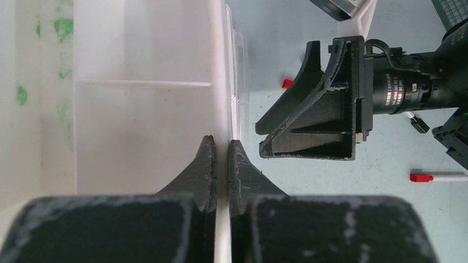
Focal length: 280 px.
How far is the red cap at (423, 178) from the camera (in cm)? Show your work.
True size ≈ 3.6 cm
Opposite edges: (409, 178), (433, 178)
Size in pixels = 433 − 409 = 24 px
Depth = focal length × true size / size in pixels = 280 × 3.6 / 24 = 42.0 cm
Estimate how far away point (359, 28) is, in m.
0.239
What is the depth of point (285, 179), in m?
0.409
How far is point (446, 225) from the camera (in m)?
0.455
